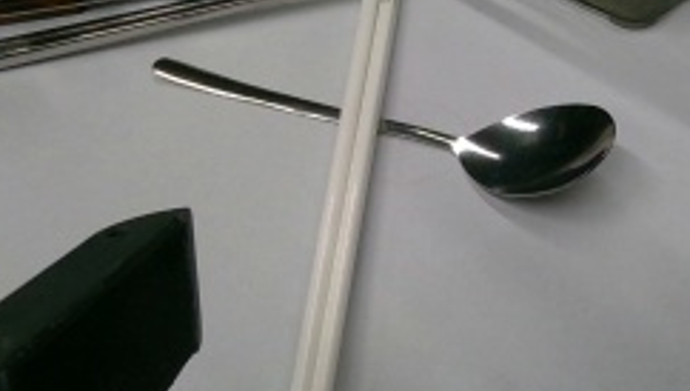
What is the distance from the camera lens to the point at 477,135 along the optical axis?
0.192m

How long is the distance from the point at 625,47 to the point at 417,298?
0.126m

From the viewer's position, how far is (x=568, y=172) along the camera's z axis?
16.4cm

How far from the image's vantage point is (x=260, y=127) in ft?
0.747

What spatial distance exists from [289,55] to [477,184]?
10.5cm

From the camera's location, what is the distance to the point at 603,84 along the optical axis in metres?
0.205

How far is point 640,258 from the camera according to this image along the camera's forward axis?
6.25 inches

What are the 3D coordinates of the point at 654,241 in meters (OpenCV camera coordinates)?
(0.085, 0.013, 0.161)

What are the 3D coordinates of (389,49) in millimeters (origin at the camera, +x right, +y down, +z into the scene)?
(18, -57, 241)

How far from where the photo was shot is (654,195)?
17.1 cm

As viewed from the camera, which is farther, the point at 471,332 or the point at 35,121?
the point at 35,121

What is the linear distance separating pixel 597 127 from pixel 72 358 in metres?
0.142

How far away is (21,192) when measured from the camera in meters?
0.232

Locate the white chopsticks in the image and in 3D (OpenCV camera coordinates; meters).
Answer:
[340, 212], at (-0.001, 0.005, 0.193)

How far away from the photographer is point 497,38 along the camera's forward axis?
0.233 meters

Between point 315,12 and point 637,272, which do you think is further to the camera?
point 315,12

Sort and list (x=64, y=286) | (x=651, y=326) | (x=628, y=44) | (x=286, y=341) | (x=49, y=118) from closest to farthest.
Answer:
(x=64, y=286) < (x=651, y=326) < (x=286, y=341) < (x=628, y=44) < (x=49, y=118)

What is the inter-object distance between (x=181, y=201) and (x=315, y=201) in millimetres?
46

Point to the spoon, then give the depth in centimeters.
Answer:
[531,146], 17.4 centimeters
